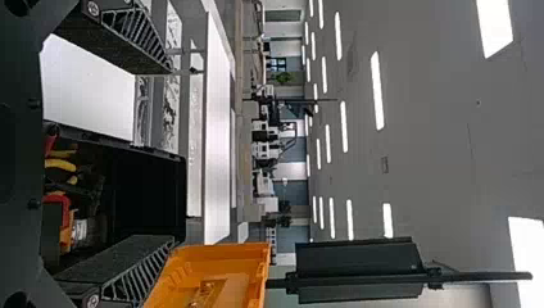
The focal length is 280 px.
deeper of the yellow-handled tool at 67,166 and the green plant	The green plant.
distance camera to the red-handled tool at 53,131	25 centimeters.
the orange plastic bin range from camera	45 centimeters.
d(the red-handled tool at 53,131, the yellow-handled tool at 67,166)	23 centimeters.
